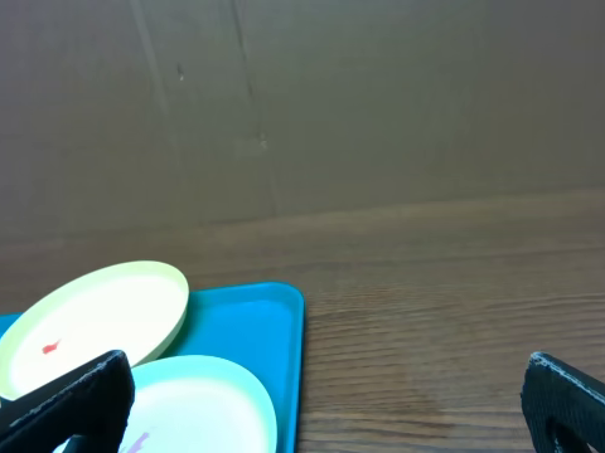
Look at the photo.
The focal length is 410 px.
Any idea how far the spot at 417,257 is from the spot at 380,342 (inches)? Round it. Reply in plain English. A straight line from the spot at 417,257 to the spot at 380,342 would be 6 inches long.
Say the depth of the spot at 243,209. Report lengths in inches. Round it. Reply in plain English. The spot at 243,209 appears at a camera distance of 26 inches.
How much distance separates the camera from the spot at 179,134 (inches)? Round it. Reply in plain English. From the look of it, the spot at 179,134 is 25 inches from the camera.
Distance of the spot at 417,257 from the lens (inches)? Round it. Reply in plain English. The z-distance from the camera to the spot at 417,257 is 19 inches.
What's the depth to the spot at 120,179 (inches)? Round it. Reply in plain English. From the viewpoint of this photo, the spot at 120,179 is 27 inches away.
